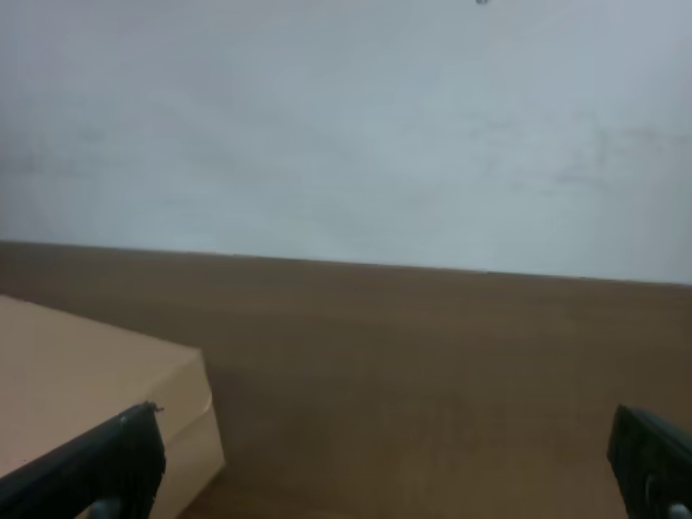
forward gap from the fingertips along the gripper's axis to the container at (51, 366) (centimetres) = 16
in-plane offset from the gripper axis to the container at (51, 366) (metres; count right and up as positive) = (-0.21, -0.11)
